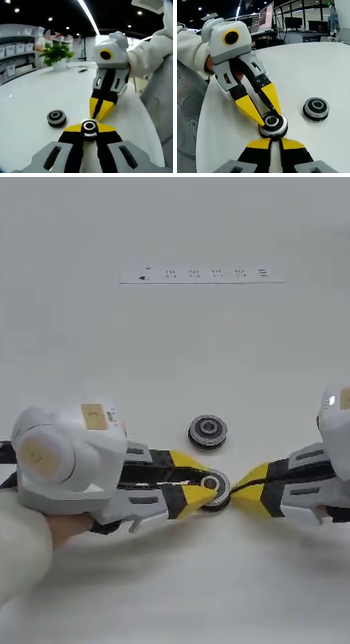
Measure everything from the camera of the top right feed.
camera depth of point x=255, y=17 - 4.616 m
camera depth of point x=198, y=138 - 0.138 m
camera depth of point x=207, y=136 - 0.141 m
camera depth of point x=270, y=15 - 0.611 m
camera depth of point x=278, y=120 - 0.126 m
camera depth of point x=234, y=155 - 0.110 m
